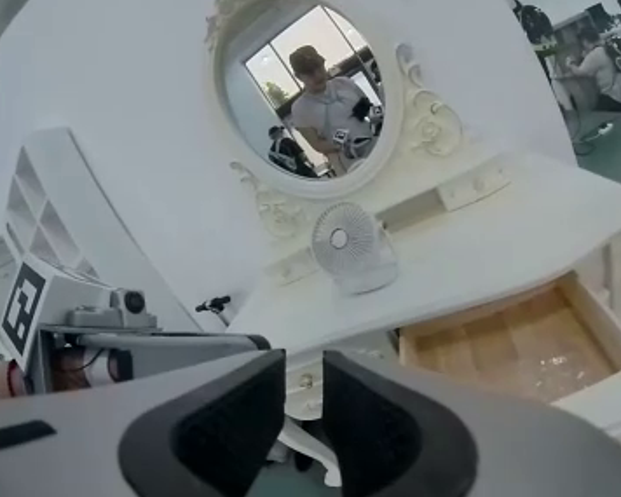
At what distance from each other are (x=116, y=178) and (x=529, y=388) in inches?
58.73

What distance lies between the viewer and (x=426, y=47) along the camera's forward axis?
530mm

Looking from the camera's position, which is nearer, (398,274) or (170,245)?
(398,274)

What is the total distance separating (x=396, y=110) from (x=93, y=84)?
125.4 cm

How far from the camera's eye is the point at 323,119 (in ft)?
2.345

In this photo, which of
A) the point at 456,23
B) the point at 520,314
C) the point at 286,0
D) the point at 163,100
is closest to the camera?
the point at 520,314

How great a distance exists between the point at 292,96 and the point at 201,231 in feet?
2.015

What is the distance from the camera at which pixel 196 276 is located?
1121 millimetres

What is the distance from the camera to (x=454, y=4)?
0.468 metres

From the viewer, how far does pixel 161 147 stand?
0.885 m

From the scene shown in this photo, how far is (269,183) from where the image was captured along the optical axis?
2.633ft

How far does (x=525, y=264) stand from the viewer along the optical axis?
0.330 m

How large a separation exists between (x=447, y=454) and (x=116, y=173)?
1.370 metres

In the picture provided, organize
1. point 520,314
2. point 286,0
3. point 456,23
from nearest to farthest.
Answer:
1. point 520,314
2. point 456,23
3. point 286,0

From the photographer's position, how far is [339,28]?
0.579 m

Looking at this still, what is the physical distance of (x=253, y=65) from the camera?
2.232 feet

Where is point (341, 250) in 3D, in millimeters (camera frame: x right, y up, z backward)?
(58, -4, -498)

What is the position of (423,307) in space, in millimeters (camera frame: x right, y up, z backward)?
(179, -96, -402)

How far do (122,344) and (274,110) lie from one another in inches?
30.58

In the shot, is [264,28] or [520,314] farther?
[264,28]

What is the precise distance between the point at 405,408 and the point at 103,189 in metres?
1.466

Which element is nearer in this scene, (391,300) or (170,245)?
(391,300)

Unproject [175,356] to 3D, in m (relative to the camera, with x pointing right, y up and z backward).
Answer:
(-0.069, -0.056, -0.122)
